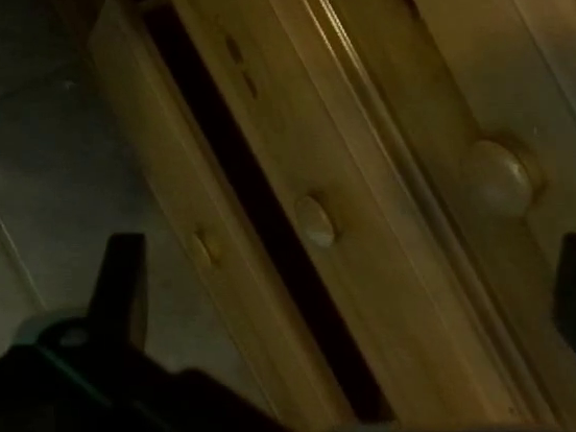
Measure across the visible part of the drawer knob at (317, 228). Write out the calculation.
Physical size ~ 4.7 cm
Opposite edges: (299, 197), (329, 247)
Size in pixels = sqrt((329 - 299)**2 + (247 - 197)**2) = 58 px
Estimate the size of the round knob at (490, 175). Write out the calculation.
Physical size ~ 4.3 cm
Opposite edges: (463, 159), (532, 201)
Size in pixels = sqrt((532 - 463)**2 + (201 - 159)**2) = 81 px
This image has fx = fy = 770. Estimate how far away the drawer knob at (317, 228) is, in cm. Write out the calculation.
Distance from the camera = focal length * physical size / size in pixels = 770 * 4.7 / 58 = 62.4 cm
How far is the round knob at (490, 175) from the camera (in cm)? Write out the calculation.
Distance from the camera = focal length * physical size / size in pixels = 770 * 4.3 / 81 = 40.9 cm
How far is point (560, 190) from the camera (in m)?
0.384
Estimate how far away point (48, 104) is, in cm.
103.1
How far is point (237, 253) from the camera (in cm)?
78.7
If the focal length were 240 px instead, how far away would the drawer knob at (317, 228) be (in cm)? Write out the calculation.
Distance from the camera = focal length * physical size / size in pixels = 240 * 4.7 / 58 = 19.4 cm
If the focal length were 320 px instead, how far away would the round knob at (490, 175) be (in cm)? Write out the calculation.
Distance from the camera = focal length * physical size / size in pixels = 320 * 4.3 / 81 = 17.0 cm
